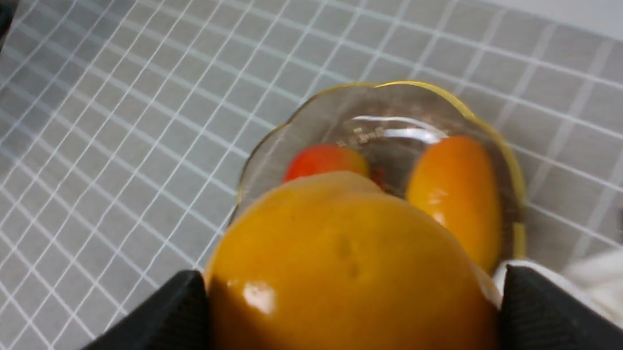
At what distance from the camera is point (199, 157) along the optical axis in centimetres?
52.2

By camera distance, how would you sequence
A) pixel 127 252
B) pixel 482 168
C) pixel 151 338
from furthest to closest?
1. pixel 127 252
2. pixel 482 168
3. pixel 151 338

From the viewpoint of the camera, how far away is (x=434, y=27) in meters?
0.480

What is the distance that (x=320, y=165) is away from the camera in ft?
1.381

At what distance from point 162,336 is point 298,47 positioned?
0.471 metres

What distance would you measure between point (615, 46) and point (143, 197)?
1.474ft

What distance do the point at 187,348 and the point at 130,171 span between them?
19.05 inches

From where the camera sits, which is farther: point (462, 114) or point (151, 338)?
point (462, 114)

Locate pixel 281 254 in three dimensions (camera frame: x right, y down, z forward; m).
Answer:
(-0.006, 0.016, 0.103)

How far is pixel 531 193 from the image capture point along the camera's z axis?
1.275ft

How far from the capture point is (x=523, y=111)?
417mm

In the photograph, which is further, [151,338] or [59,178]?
[59,178]

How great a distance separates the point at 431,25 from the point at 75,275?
1.396 ft

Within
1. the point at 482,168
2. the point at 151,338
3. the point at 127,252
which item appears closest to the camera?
the point at 151,338

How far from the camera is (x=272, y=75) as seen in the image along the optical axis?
1.738 feet

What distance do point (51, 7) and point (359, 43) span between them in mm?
466

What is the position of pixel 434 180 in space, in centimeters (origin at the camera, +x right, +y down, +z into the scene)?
(8.7, 0.4, 36.7)

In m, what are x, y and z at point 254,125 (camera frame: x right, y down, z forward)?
(-0.057, -0.049, 0.513)

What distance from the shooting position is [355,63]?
1.633 ft

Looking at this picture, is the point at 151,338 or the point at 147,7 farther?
the point at 147,7

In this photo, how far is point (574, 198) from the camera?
37.4 cm

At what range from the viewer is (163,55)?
0.601 m

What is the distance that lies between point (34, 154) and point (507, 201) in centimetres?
53.0
